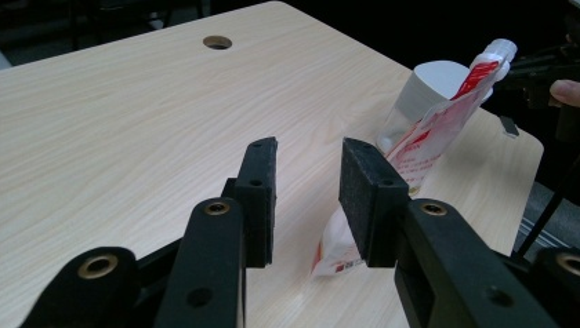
which one is more distant the container at (430, 84) or the surface at (287, 79)
=> surface at (287, 79)
Compared to the surface at (292, 291), how much farther from the lens is the surface at (441, 183)? In mm, please. Just the number.
=> 121
The surface at (93, 116) vs the surface at (537, 197): is the first one farther from the camera?
=> No
